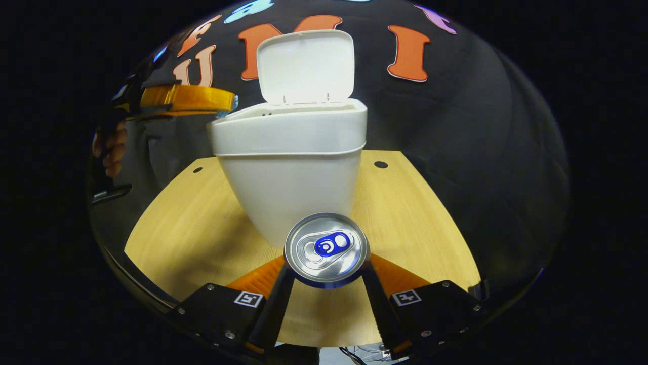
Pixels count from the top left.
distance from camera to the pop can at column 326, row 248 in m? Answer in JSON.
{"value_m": 0.119}
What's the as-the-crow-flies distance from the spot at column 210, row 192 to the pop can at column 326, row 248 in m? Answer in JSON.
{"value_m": 0.549}
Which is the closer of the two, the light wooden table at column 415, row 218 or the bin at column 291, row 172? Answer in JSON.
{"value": "bin"}
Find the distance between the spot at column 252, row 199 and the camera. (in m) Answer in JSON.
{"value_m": 0.221}
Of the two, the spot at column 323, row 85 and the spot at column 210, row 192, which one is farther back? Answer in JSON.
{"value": "spot at column 210, row 192"}
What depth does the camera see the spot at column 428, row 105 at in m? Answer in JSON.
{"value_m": 0.449}
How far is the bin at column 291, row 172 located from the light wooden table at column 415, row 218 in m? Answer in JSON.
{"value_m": 0.361}
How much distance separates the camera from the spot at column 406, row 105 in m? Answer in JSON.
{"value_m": 0.472}
